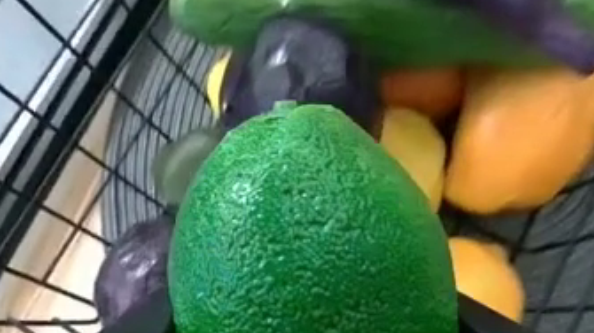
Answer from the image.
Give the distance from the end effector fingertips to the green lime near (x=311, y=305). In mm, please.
32mm.
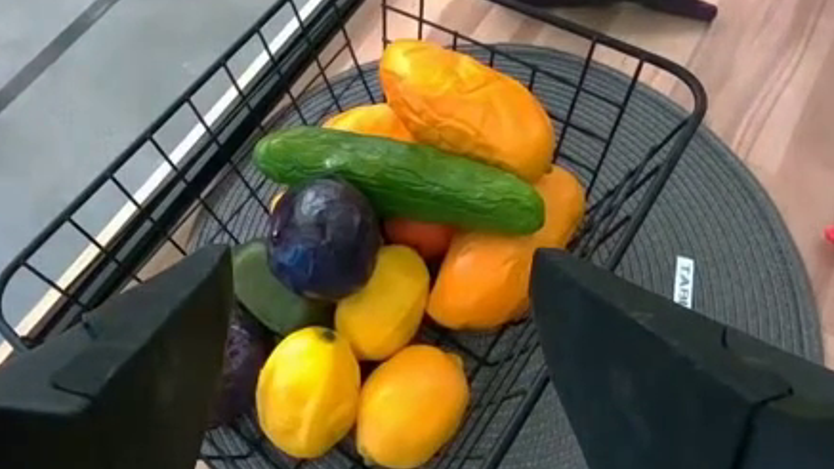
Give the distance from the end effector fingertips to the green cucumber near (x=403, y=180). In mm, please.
222mm.
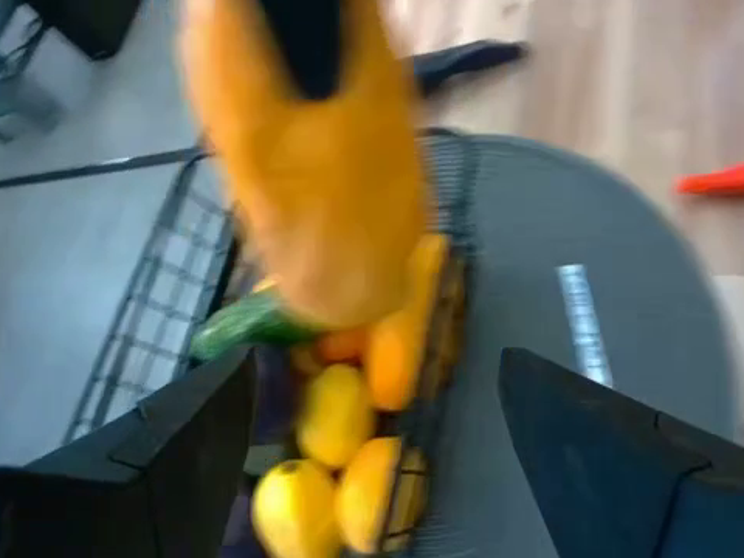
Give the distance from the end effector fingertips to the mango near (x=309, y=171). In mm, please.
70mm.
